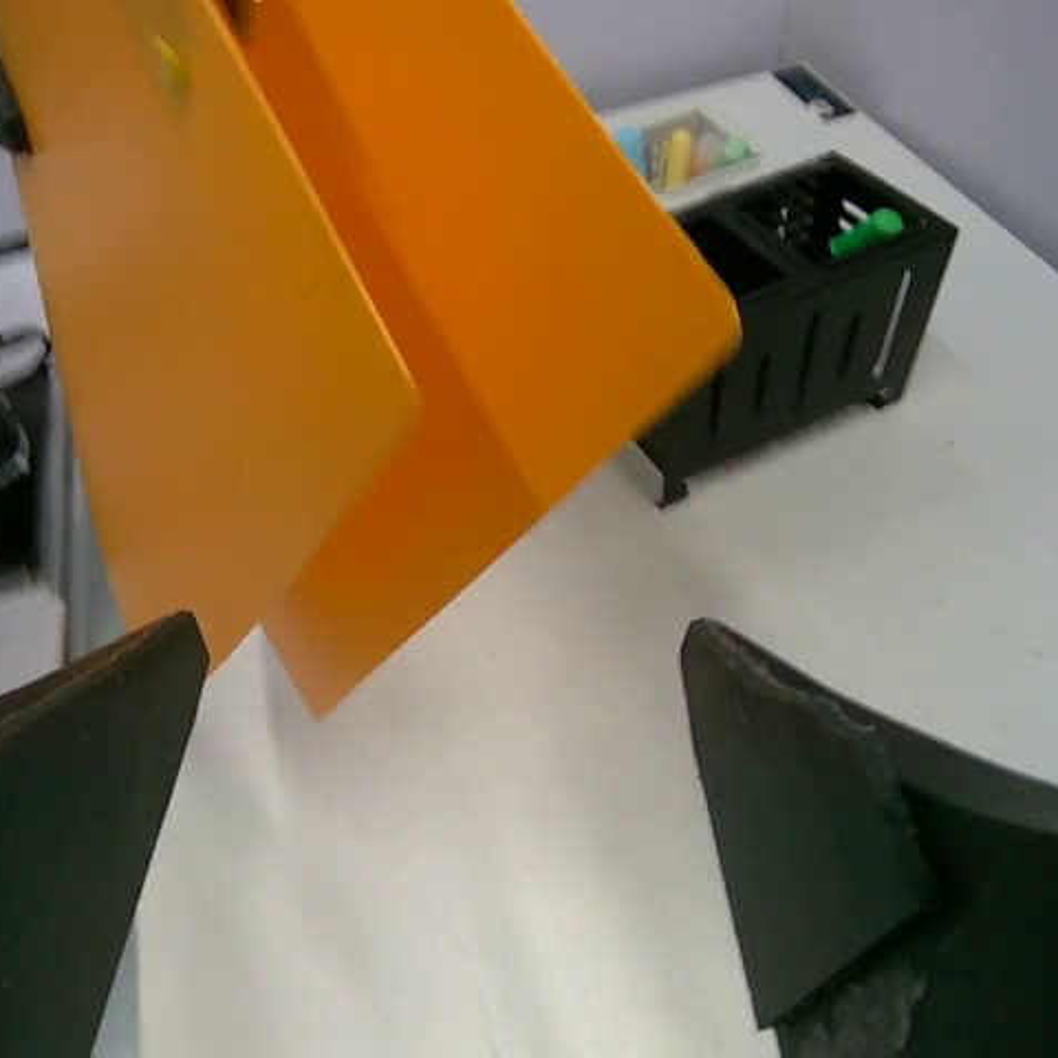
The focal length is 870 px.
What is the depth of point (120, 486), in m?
0.312
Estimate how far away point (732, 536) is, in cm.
52.3
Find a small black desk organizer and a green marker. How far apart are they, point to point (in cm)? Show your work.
Small black desk organizer: at (834, 325), depth ≈ 48.6 cm
Green marker: at (882, 225), depth ≈ 48.8 cm
Offset across the image ≈ 6.4 cm
Depth offset = 48.8 - 48.6 = 0.2 cm
Total distance = √(offset across the image² + depth offset²) = √(6.4² + 0.2²) = 6.4 cm
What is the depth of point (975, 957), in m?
0.063
